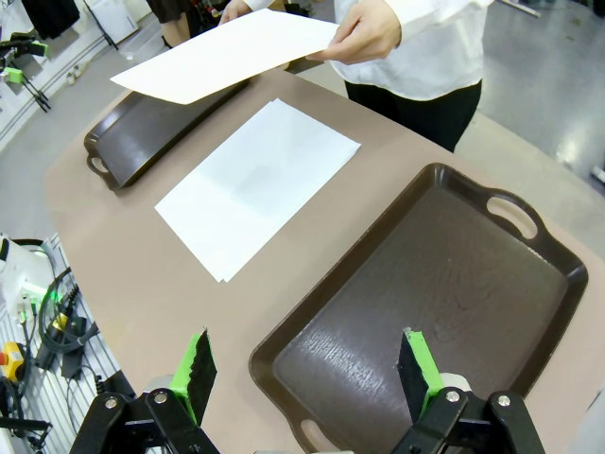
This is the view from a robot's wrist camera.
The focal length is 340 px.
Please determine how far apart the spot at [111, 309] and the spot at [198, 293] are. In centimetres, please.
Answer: Approximately 17.7 centimetres.
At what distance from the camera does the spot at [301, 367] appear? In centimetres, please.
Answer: Roughly 39.9 centimetres from the viewpoint.
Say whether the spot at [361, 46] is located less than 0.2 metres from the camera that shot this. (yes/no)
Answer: no
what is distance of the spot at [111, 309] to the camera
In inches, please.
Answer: About 19.8 inches.
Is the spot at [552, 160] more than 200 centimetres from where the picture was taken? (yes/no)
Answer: no
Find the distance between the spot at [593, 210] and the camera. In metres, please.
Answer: About 1.204 metres.
